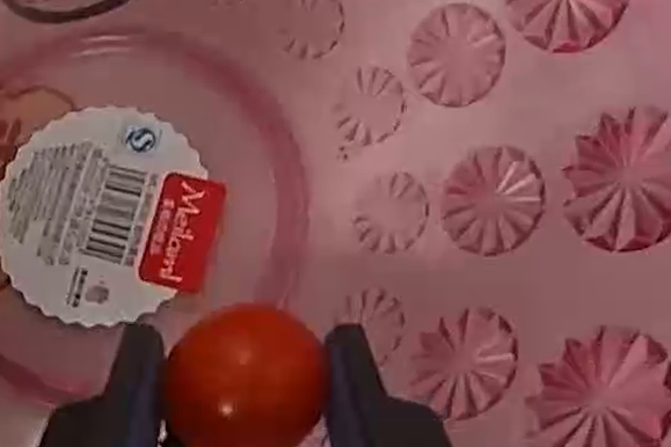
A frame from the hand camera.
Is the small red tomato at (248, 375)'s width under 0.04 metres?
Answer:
Yes
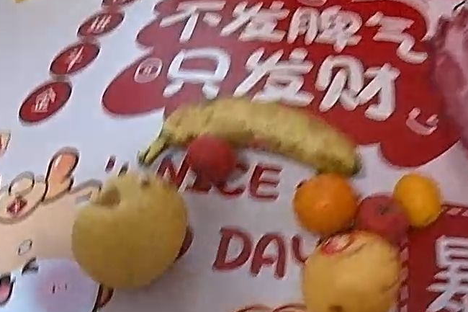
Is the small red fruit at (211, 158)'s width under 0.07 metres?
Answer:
Yes
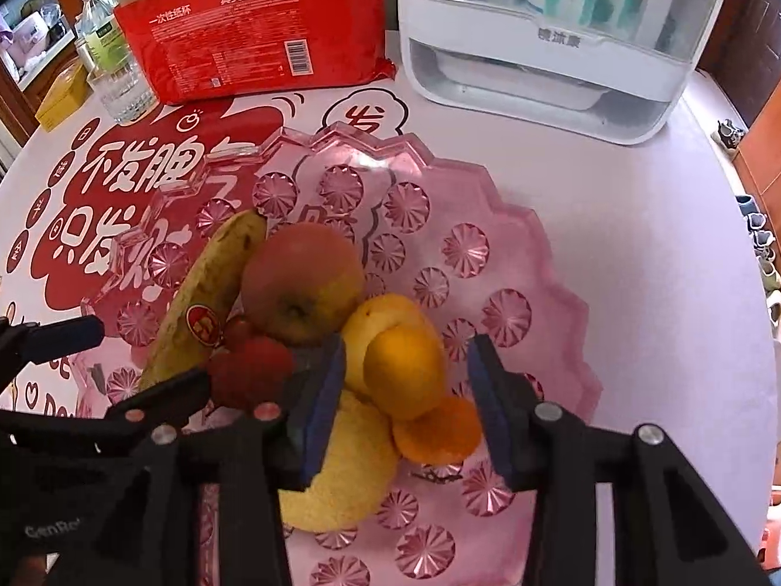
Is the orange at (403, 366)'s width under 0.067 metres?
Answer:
Yes
